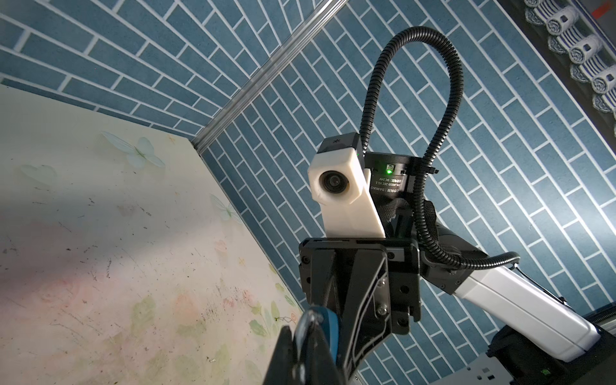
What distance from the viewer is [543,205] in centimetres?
55.0

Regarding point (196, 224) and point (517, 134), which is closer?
point (196, 224)

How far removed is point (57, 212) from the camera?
27.8 cm

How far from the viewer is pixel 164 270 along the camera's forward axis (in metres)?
0.354

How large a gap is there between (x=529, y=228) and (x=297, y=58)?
0.774m

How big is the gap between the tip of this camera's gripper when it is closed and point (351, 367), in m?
0.060

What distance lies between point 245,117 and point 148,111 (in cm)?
28.1

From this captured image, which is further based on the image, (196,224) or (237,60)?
(237,60)

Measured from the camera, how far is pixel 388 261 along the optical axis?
0.552 feet

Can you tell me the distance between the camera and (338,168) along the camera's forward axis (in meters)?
0.134

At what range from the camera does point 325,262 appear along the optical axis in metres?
0.164

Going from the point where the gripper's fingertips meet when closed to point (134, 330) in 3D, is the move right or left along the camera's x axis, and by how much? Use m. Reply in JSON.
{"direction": "left", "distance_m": 0.209}

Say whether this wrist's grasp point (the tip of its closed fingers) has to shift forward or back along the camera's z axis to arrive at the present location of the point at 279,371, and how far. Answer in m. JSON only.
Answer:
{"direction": "back", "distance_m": 0.027}

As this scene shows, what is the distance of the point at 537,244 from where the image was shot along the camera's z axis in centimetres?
56.1

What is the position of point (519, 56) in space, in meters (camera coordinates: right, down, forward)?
(0.537, -0.352, 0.530)

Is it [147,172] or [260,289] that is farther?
[260,289]

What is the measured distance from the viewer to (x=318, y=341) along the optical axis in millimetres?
80

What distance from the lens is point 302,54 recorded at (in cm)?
64.8

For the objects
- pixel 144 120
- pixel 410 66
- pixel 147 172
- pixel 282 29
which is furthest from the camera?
pixel 410 66

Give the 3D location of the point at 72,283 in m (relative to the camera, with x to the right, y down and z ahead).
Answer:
(-0.264, 0.078, 0.250)

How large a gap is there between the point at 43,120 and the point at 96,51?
0.129m

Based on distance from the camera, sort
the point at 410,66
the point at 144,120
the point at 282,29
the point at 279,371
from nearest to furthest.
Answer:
1. the point at 279,371
2. the point at 144,120
3. the point at 282,29
4. the point at 410,66

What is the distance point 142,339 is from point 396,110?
710mm

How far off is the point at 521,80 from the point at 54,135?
3.161 ft

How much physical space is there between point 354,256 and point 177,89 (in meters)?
0.550

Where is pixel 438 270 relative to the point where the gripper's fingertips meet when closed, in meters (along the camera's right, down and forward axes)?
(0.157, 0.013, 0.148)

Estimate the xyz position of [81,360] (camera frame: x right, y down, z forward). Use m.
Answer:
(-0.225, 0.143, 0.220)
